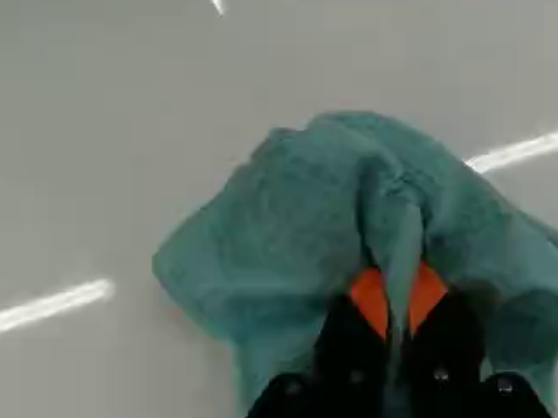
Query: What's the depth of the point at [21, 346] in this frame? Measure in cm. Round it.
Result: About 25cm.
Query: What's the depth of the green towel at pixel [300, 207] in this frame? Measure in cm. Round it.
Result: About 18cm.
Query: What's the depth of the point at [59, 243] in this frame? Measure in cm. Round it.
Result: About 27cm.
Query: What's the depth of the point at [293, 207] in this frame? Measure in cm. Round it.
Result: About 18cm.
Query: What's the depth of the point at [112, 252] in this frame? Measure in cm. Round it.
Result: About 26cm.
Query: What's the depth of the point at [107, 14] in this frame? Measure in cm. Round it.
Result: About 34cm.
